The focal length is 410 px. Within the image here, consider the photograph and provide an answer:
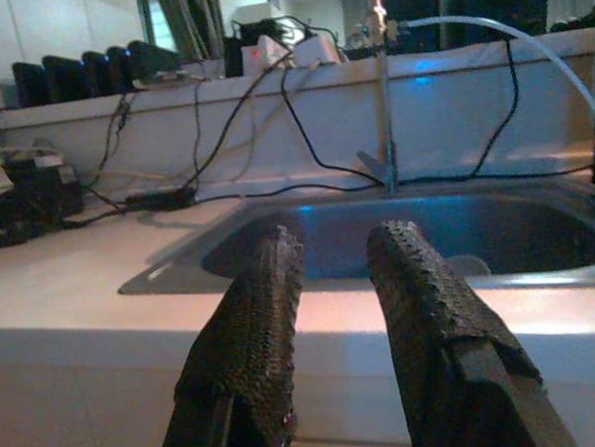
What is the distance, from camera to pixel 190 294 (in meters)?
0.362

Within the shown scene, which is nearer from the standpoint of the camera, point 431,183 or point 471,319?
point 471,319

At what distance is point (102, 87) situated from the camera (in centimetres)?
88.6

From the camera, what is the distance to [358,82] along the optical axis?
688 mm

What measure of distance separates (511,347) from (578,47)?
70.3 cm

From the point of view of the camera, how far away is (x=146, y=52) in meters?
0.837

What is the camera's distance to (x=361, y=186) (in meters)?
0.729

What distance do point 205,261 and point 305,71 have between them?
397mm

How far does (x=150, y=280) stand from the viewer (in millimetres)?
413

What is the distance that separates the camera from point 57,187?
0.821 meters

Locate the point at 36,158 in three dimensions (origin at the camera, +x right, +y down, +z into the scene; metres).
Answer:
(-0.522, -0.130, 0.814)

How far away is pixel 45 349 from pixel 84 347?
0.040 m

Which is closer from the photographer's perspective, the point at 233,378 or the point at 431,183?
the point at 233,378

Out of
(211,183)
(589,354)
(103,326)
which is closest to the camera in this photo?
(589,354)

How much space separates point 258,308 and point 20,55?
122.4 cm

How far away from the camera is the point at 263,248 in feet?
0.307

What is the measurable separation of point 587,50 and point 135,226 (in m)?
0.740

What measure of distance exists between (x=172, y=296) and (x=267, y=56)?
517mm

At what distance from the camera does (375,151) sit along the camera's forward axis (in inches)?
28.37

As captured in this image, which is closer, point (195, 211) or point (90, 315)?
point (90, 315)

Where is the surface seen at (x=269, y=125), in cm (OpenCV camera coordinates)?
(-5.1, -18.4, 75.8)

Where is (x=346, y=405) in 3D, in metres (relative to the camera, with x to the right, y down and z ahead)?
(0.033, 0.121, 0.271)

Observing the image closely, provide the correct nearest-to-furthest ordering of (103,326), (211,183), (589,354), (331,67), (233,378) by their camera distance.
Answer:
(233,378), (589,354), (103,326), (331,67), (211,183)
